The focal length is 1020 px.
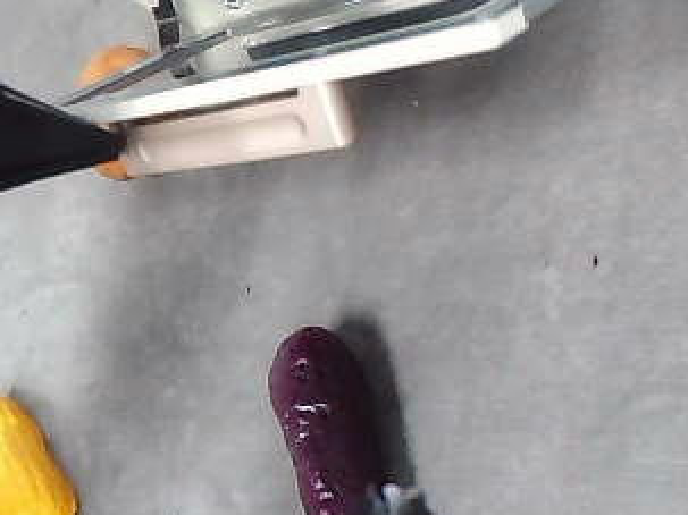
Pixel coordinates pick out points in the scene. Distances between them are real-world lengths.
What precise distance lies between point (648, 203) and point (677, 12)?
9.2cm

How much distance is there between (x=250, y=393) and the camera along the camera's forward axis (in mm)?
555

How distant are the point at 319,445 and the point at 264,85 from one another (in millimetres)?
165

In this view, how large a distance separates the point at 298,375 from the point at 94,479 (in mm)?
194

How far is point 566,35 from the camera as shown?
1.645 ft

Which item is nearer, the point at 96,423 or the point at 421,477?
the point at 421,477

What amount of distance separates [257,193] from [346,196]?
0.068m

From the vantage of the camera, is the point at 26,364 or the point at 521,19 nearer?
the point at 521,19

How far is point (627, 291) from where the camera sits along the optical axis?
435 millimetres

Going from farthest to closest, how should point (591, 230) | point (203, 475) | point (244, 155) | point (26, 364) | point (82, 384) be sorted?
point (26, 364) > point (82, 384) > point (203, 475) > point (244, 155) > point (591, 230)

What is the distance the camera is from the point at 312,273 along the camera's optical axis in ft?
1.831

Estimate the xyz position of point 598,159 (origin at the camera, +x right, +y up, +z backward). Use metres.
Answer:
(0.116, 0.045, -0.467)

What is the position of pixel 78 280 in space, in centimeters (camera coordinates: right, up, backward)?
(-17.5, -1.6, -68.7)

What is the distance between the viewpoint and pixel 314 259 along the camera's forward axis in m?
0.560

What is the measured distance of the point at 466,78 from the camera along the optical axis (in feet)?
1.744

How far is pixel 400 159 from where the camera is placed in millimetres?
543

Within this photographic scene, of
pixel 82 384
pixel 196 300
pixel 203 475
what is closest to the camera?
pixel 203 475

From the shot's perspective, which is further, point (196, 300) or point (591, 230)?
point (196, 300)

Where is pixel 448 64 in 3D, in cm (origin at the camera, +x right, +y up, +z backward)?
(5.5, 10.1, -54.3)

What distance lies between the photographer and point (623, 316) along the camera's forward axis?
1.417 feet

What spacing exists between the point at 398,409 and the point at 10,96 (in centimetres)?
23.1

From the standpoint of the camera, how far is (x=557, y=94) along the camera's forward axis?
49.2cm

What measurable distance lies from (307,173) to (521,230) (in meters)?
0.150
